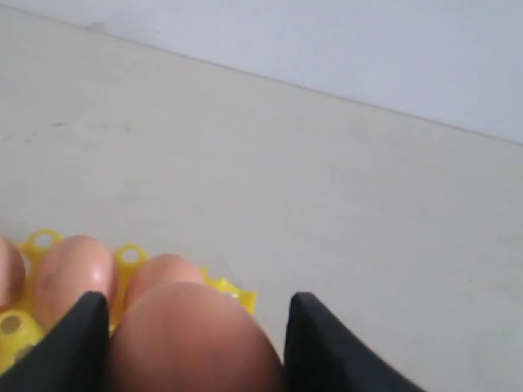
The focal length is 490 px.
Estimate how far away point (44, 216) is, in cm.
34.2
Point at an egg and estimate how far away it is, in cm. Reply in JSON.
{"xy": [194, 387], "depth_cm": 9.2}
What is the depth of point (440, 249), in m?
0.37
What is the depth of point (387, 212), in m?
0.39
